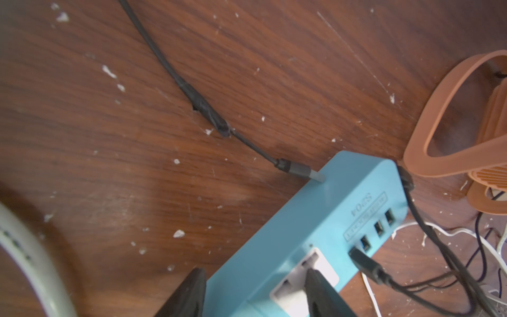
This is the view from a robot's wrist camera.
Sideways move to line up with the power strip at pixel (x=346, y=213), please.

right by 5.0 cm

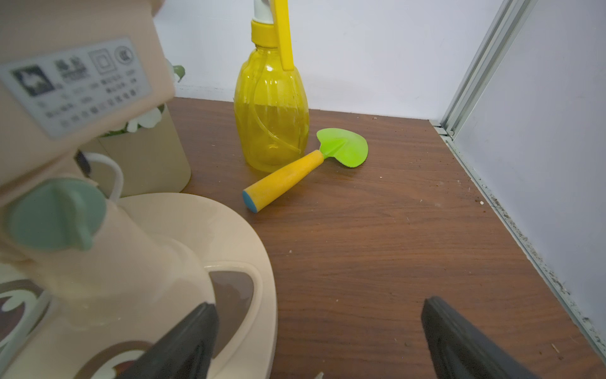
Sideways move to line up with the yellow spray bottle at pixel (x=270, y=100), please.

left by 4.0 cm

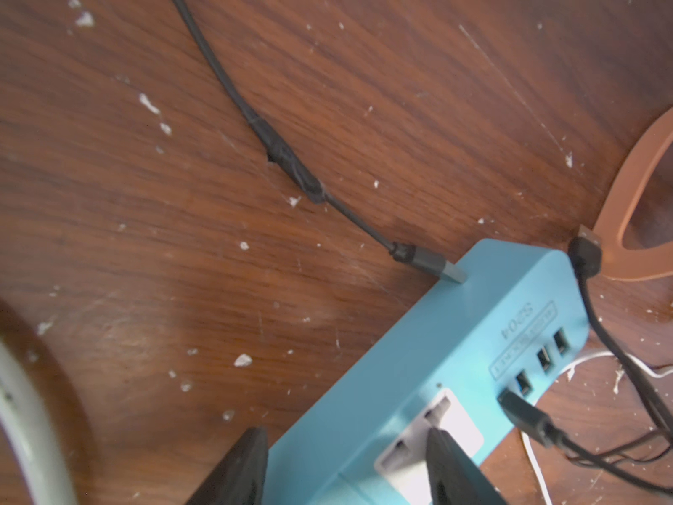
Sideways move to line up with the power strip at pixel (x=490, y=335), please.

right by 5.2 cm

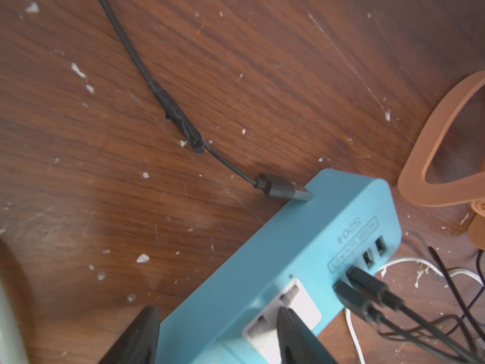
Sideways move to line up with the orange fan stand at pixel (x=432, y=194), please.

right by 13.9 cm

